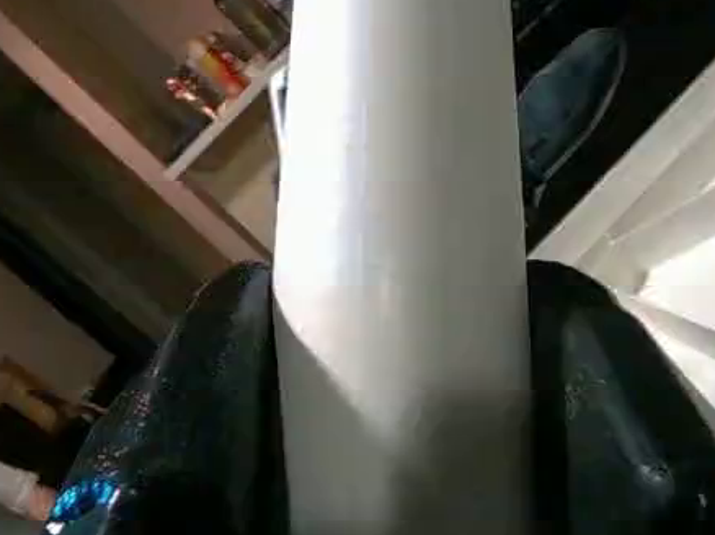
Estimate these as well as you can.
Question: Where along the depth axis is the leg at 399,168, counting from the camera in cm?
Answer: 8.9 cm

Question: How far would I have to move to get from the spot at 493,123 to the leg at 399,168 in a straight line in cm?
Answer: 1.7 cm

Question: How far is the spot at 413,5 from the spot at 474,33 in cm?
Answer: 1.0 cm

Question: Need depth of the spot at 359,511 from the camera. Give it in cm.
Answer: 8.0 cm

